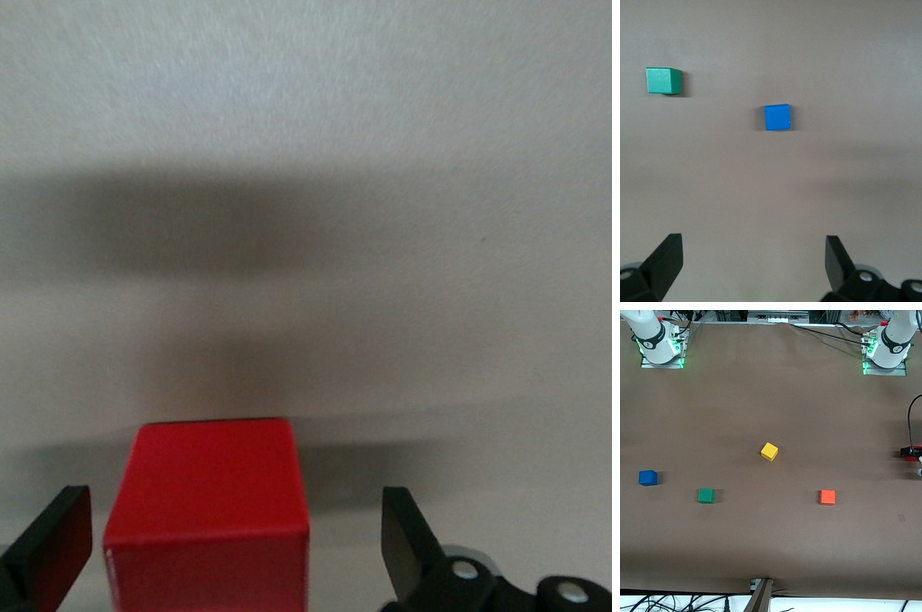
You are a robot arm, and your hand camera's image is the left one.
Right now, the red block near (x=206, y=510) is 0.046 metres from the gripper tips.
